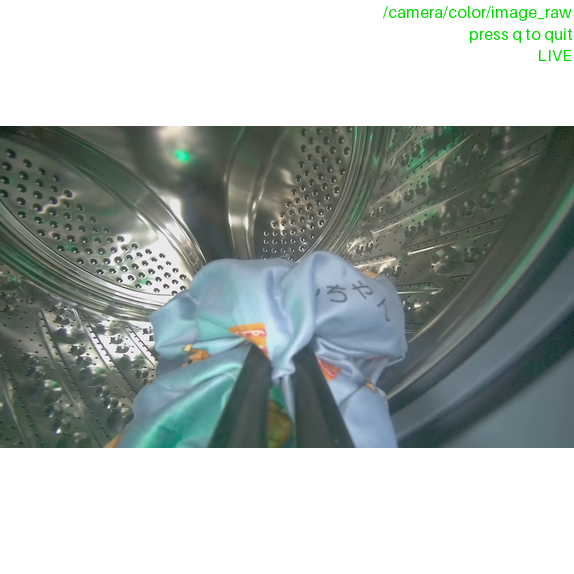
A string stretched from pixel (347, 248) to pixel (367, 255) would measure 3.7 cm.
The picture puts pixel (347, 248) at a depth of 32.9 cm.
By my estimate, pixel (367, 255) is 30.1 cm from the camera.
